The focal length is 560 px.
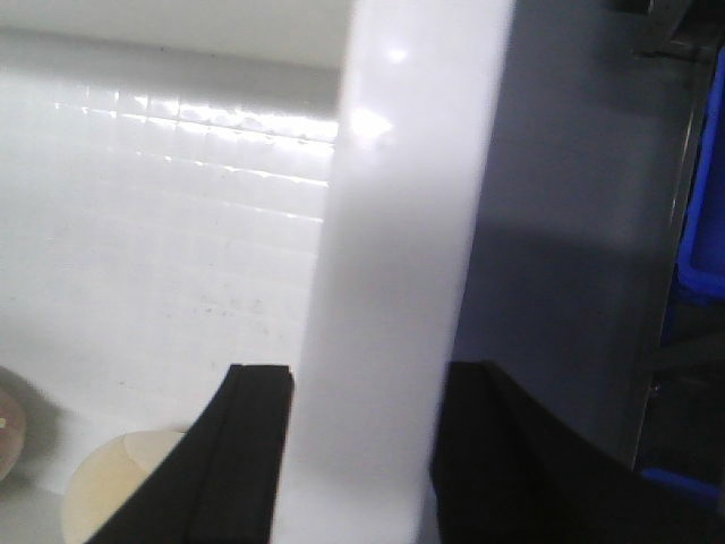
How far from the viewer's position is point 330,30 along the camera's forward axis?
0.24 metres

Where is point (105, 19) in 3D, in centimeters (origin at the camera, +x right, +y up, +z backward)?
(-13.7, 12.5, -30.2)

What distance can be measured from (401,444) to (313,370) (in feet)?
0.06

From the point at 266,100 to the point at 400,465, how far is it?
0.23 meters

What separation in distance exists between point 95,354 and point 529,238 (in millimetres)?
970

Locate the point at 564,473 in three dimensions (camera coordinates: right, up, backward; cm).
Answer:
(2.7, -2.9, -7.4)

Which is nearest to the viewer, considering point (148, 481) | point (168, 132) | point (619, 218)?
point (148, 481)

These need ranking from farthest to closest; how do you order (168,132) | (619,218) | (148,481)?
(619,218) → (168,132) → (148,481)

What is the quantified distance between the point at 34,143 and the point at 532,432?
32.9cm

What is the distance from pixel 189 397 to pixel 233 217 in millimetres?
103

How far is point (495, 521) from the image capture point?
74 millimetres

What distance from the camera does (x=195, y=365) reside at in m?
0.30

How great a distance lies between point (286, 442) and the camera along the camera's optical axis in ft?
0.30

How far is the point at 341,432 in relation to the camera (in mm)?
95

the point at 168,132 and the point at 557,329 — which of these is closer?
the point at 168,132

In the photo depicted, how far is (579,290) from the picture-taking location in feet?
3.66

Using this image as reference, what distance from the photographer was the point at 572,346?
1.12 metres

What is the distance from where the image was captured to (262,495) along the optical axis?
0.07m

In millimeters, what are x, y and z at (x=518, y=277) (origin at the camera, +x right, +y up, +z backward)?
(312, -47, -1121)

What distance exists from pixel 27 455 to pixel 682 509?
38.0cm

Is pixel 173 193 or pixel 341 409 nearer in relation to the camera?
pixel 341 409

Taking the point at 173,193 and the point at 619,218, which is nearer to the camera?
the point at 173,193

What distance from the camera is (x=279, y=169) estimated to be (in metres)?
0.29
